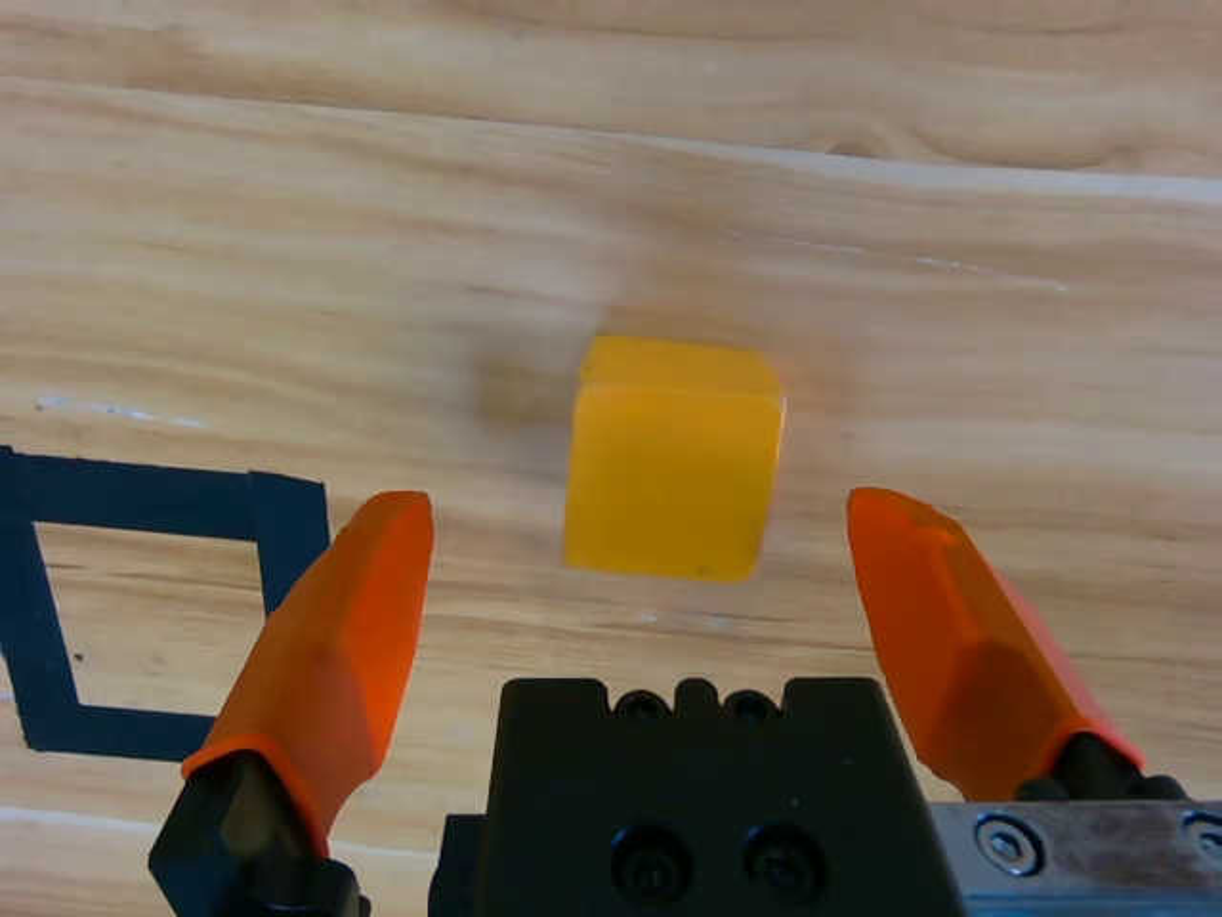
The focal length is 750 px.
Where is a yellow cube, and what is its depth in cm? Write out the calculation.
Position in the image: (676, 421)
Opposite edges: (570, 450), (774, 468)
Size in pixels = sqrt((774 - 570)^2 + (468 - 450)^2) = 205 px
Actual size: about 3.8 cm
Depth = focal length * actual size / size in pixels = 750 * 3.8 / 205 = 13.9 cm
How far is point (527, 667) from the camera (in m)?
0.21
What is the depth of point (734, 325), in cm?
16.9
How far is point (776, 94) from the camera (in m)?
0.15
